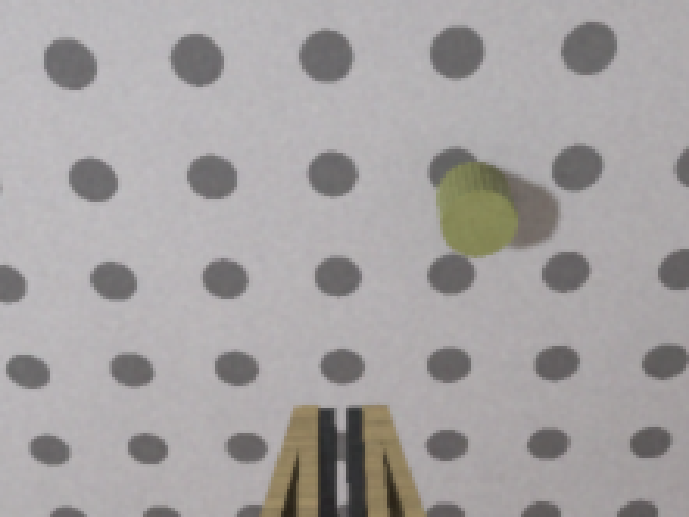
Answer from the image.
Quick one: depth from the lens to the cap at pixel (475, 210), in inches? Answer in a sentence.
The range from the camera to the cap at pixel (475, 210) is 7.9 inches.
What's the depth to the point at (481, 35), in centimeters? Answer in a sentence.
The distance from the camera to the point at (481, 35) is 19.6 centimeters.
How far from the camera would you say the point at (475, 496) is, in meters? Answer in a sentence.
From the viewpoint of this photo, the point at (475, 496) is 0.264 meters away.
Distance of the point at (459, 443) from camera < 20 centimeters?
no
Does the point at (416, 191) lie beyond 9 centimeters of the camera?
yes
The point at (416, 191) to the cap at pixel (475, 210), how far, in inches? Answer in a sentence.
A straight line from the point at (416, 191) to the cap at pixel (475, 210) would be 0.7 inches long.
